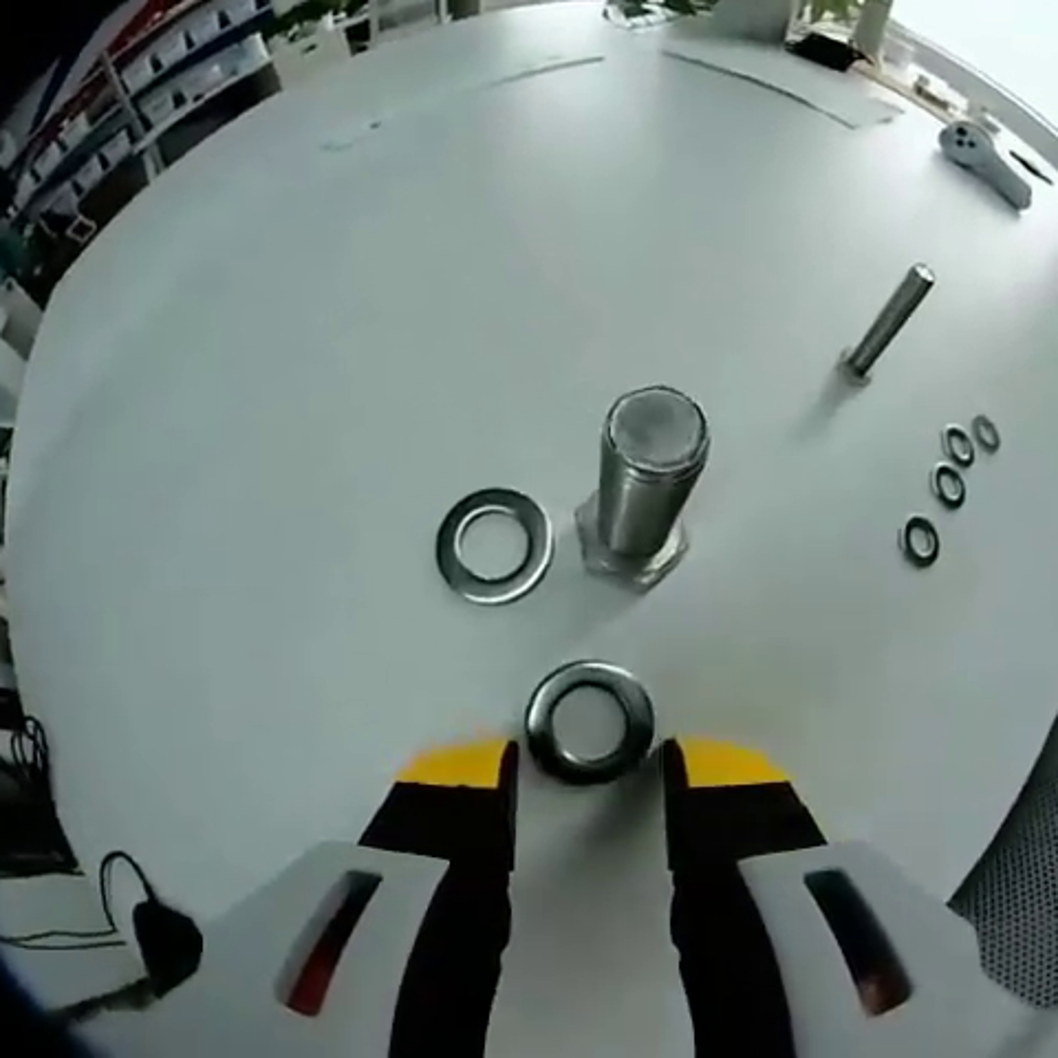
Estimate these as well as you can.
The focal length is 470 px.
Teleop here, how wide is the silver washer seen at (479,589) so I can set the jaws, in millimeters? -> I'd put it at 36 millimeters.
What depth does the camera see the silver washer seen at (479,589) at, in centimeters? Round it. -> 14 centimeters, roughly.
